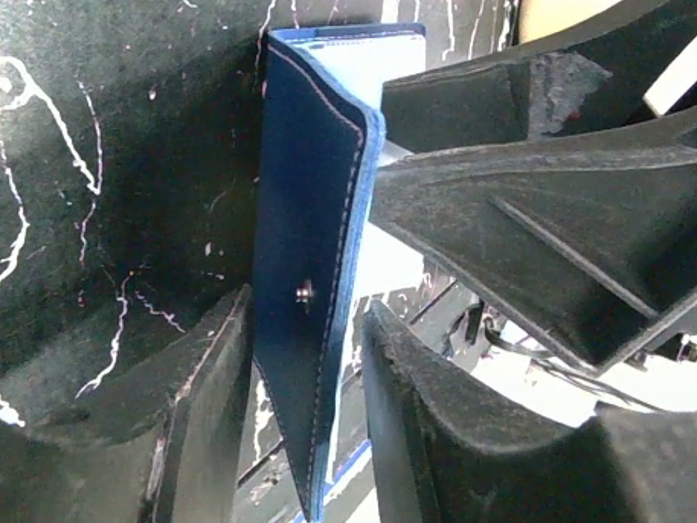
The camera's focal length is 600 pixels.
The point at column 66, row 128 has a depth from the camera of five inches.
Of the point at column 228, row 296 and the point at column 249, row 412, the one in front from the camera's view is the point at column 228, row 296.
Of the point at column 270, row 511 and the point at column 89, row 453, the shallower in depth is the point at column 89, row 453.
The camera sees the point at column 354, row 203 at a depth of five inches.
